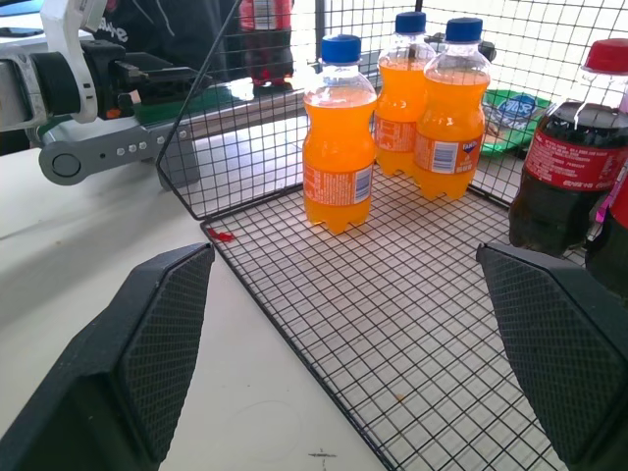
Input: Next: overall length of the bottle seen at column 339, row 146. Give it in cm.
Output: 16.1
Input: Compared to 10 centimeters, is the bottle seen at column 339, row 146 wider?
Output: no
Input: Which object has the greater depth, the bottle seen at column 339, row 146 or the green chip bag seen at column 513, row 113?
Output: green chip bag
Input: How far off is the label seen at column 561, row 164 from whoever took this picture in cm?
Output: 26.9
